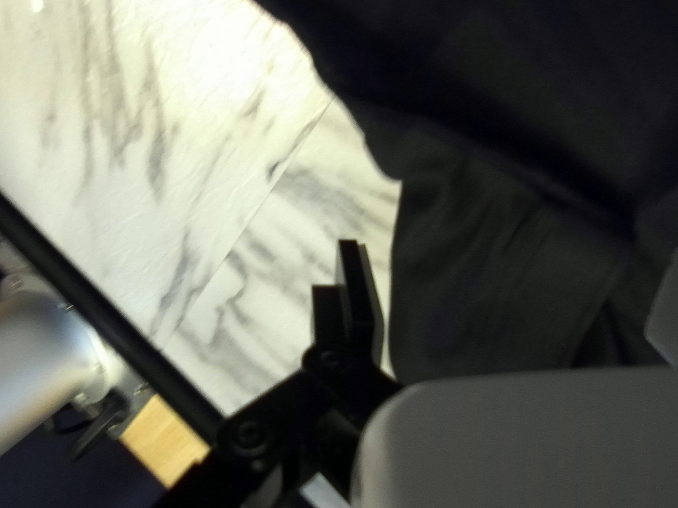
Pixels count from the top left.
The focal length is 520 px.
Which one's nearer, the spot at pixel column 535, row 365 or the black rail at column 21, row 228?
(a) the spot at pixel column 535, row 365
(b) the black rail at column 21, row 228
(a)
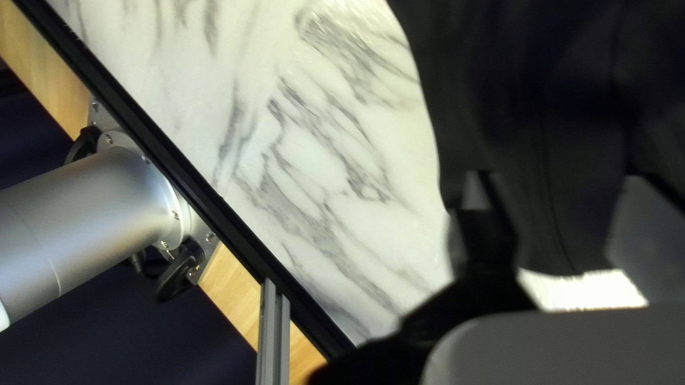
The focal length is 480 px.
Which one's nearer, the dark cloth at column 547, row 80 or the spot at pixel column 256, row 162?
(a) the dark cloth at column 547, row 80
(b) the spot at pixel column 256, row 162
(a)
